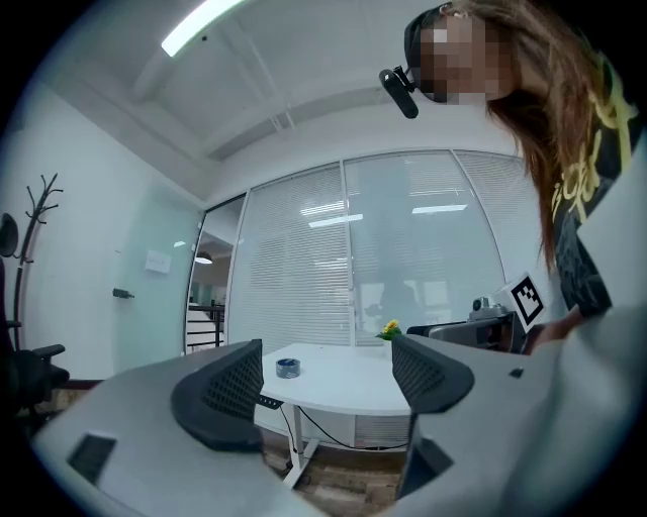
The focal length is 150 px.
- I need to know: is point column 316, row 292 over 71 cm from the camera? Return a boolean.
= True
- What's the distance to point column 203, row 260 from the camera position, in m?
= 1.96
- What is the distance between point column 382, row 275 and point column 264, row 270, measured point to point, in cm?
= 93
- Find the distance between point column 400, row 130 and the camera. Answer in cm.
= 121
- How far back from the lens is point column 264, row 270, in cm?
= 123
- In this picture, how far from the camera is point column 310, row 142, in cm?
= 154
